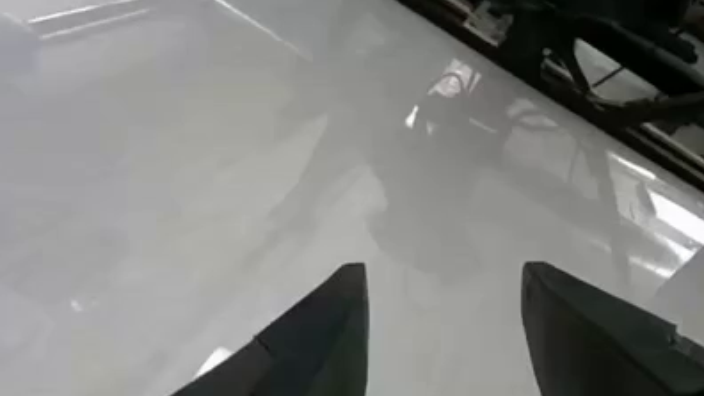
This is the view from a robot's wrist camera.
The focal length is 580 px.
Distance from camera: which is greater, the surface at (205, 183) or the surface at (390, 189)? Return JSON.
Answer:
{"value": "surface at (390, 189)"}
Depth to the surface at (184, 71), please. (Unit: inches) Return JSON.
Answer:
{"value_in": 14.9}
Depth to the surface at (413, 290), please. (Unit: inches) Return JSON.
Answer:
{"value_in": 12.4}
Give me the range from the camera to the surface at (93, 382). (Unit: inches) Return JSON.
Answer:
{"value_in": 8.2}
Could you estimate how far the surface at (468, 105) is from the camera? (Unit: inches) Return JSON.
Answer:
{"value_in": 21.5}
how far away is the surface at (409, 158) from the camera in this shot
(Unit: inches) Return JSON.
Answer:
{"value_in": 16.6}
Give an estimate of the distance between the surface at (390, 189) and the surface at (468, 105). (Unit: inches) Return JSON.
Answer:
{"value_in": 8.0}
